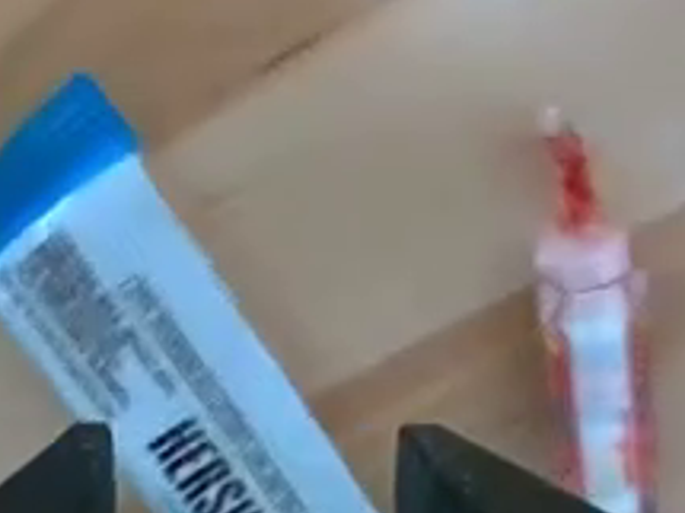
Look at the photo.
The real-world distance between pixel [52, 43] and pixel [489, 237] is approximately 66 millimeters.
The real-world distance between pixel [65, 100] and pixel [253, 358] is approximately 43 millimeters.
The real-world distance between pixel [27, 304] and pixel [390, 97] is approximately 56 millimeters.
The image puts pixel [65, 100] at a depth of 135 millimeters.
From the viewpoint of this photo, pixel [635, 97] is 147 millimeters away.
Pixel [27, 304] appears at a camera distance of 134 millimeters.
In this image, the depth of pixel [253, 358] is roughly 142 millimeters.
